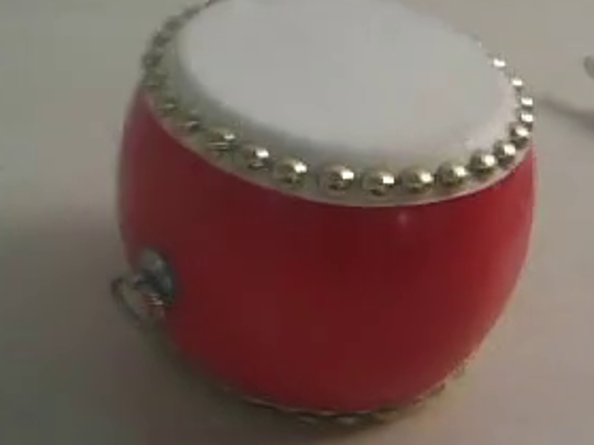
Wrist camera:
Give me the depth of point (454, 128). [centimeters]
The depth is 31 centimeters.
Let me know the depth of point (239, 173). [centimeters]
It's about 29 centimeters away.
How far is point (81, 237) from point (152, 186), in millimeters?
My estimate is 112 millimeters.
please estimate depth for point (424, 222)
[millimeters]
Estimated at 294 millimeters.
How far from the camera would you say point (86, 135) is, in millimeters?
Its depth is about 478 millimeters.
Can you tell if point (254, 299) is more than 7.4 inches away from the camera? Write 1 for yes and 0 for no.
1
